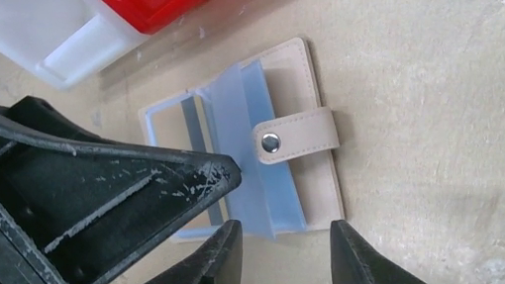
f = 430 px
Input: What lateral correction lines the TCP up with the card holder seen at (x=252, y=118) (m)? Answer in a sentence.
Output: The lateral offset of the card holder seen at (x=252, y=118) from the gripper fingertips is 0.02 meters left.
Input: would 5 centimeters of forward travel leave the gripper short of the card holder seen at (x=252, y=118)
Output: Yes.
